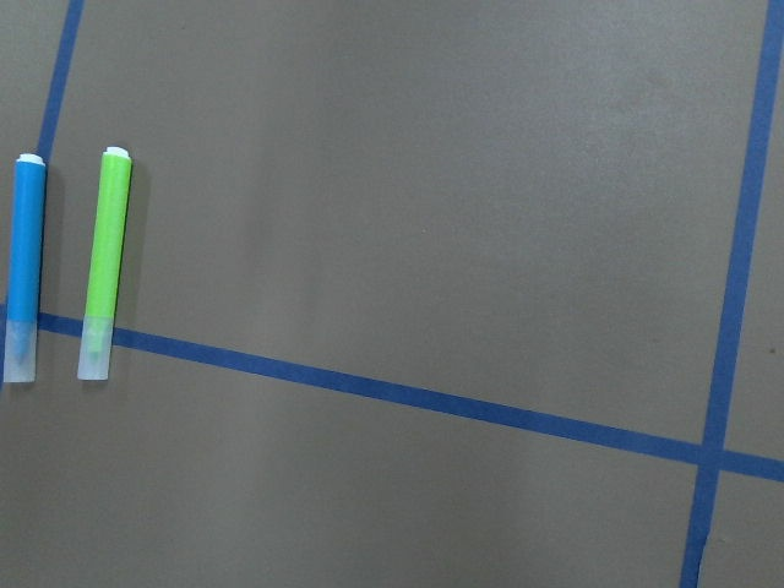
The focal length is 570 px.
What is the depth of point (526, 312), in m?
0.298
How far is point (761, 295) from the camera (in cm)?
28.2
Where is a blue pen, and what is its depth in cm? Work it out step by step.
Position in the image: (31, 170)
Edge pixels: (18, 381), (30, 154)
Span in pixels = sqrt((30 - 18)^2 + (381 - 154)^2) = 227 px
True span: about 13.3 cm
Distance from the camera = focal length * true span / span in pixels = 570 * 13.3 / 227 = 33.4 cm
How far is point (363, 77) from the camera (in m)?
0.321
